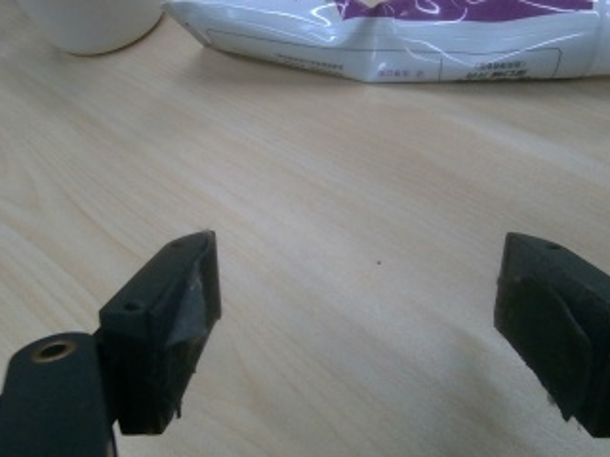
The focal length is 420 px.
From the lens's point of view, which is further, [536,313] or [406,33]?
[406,33]

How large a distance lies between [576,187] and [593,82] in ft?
0.186

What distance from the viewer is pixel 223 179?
17.3 cm

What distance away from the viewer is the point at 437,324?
128mm

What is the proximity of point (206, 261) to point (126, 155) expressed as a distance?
0.398 feet

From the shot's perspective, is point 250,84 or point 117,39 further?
point 117,39

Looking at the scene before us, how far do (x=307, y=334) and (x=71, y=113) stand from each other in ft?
0.554

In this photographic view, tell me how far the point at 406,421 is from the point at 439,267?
5.0 cm

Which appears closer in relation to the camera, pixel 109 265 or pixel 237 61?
pixel 109 265

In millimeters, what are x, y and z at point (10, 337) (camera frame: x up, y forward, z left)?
(-39, 151, 105)

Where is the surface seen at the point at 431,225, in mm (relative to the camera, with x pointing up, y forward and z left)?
(1, 146, -45)

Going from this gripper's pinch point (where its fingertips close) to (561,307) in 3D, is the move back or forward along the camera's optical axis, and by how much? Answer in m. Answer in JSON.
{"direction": "back", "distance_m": 0.041}

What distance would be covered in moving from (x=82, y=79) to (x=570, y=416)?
0.253 m

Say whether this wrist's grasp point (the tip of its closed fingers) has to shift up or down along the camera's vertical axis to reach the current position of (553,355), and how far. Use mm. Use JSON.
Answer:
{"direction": "down", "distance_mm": 17}

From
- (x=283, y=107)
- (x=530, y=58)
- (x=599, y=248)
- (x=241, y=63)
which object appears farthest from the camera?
(x=241, y=63)

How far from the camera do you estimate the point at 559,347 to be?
72 mm

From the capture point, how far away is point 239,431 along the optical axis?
0.401 feet

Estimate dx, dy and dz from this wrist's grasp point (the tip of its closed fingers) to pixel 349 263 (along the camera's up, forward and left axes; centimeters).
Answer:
(-0.6, 3.2, -0.3)

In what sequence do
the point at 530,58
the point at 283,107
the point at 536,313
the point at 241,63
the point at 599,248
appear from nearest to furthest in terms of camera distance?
1. the point at 536,313
2. the point at 599,248
3. the point at 530,58
4. the point at 283,107
5. the point at 241,63

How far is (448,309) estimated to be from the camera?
0.130 m

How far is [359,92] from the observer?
0.611ft

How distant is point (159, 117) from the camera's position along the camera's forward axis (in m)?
0.199

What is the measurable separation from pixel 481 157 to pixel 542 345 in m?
0.098

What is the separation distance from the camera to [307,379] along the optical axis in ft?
0.415

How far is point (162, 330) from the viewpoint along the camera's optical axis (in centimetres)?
6.9

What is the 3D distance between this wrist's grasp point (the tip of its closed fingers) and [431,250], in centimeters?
4.3

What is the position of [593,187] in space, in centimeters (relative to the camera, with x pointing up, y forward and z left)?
(1.5, 14.3, -10.3)
